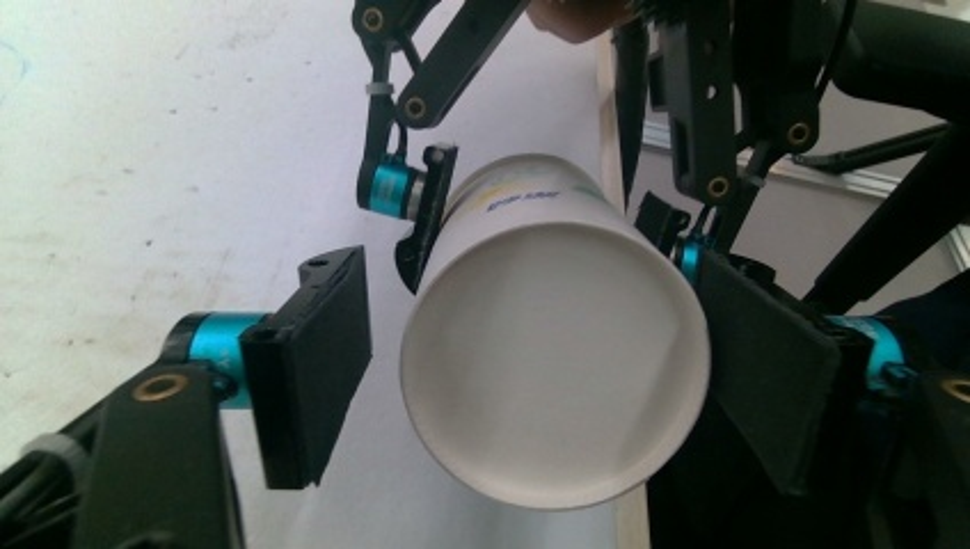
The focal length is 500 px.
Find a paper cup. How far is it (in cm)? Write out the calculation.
Location: (554, 348)
Edges: (432, 451), (647, 242)
Size in the image = √((647 - 432)² + (451 - 242)²) = 300 px
Actual size ≈ 4.7 cm
Distance = focal length × actual size / size in the image = 500 × 4.7 / 300 = 7.8 cm
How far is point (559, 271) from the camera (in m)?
0.074
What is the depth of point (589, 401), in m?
0.080
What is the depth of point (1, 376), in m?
0.175
